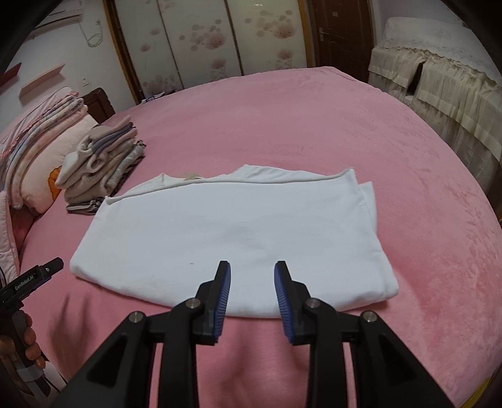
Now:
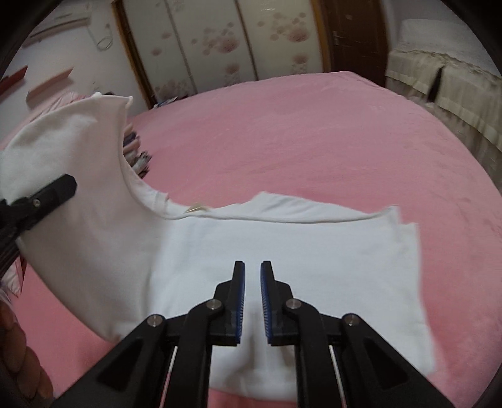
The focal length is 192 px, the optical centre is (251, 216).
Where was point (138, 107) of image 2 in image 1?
[126, 103]
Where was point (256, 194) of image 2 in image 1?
[240, 166]
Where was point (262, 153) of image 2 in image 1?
[245, 137]
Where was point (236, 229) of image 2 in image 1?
[225, 190]
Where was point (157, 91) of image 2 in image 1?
[145, 87]
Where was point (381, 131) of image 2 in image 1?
[351, 118]
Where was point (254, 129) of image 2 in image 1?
[239, 118]
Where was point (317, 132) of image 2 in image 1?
[293, 119]
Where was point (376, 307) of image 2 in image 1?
[338, 239]
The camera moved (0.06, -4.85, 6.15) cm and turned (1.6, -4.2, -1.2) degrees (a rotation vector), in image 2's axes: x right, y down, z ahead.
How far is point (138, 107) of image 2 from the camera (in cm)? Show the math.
In image 1: (126, 103)
Lens distortion: too large to triangulate
Depth by eye ≈ 173.4 cm
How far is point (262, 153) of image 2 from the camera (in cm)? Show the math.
In image 1: (245, 137)
Lens distortion: too large to triangulate
Depth by eye ≈ 35.5 cm
